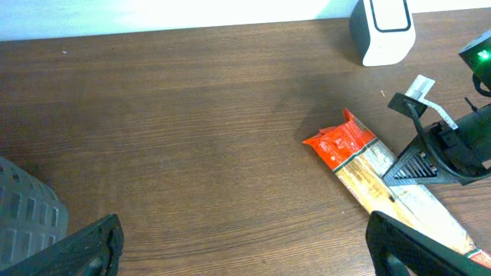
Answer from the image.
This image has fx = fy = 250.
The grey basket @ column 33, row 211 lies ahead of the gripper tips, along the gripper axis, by 12.7 cm.
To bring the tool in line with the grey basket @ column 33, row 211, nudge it left.
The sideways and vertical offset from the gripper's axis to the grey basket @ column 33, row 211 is 22.3 cm left and 11.0 cm down.
